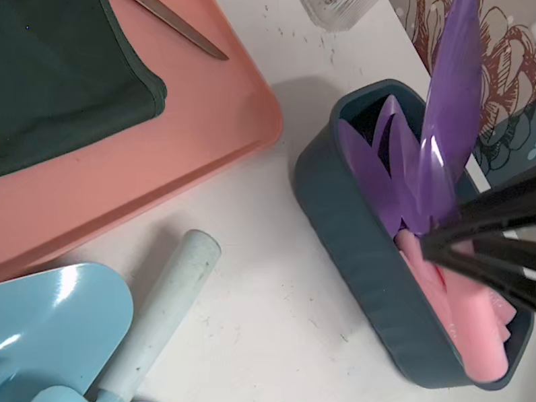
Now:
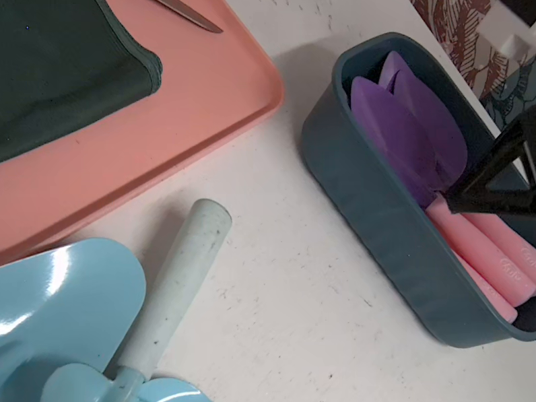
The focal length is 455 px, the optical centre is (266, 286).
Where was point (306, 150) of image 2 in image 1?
[299, 184]
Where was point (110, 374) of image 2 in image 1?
[90, 396]
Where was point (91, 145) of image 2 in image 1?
[91, 164]
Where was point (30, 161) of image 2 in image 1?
[30, 176]
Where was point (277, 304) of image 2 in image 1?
[257, 334]
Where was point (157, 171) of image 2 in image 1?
[153, 194]
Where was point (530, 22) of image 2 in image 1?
moved
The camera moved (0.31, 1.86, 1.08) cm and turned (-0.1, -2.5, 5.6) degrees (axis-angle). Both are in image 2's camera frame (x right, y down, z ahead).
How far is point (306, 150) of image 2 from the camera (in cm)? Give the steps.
Match in image 1: (299, 184)
Lens distortion: small, but non-square pixels can throw off triangulation
Depth by eye ≈ 35.5 cm
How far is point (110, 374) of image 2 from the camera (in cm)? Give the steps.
Match in image 1: (90, 396)
Lens distortion: small, but non-square pixels can throw off triangulation
Depth by eye ≈ 21.5 cm
